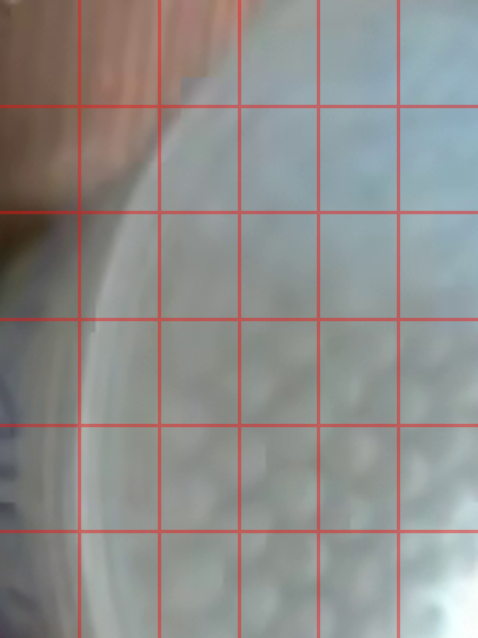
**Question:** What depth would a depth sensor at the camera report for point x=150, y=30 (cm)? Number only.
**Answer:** 15.1

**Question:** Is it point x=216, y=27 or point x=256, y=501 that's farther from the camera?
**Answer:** point x=216, y=27

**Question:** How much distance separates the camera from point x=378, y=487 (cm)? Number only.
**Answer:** 6.8

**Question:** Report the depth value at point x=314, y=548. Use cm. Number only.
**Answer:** 6.6

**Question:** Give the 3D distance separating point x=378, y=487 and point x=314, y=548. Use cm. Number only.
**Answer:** 0.7

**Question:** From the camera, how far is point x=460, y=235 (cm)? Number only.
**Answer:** 7.5

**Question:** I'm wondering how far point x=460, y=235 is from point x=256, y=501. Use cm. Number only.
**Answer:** 2.8

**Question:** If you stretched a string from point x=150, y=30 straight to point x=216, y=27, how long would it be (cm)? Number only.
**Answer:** 1.3

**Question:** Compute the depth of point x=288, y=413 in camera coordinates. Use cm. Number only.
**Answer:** 6.7

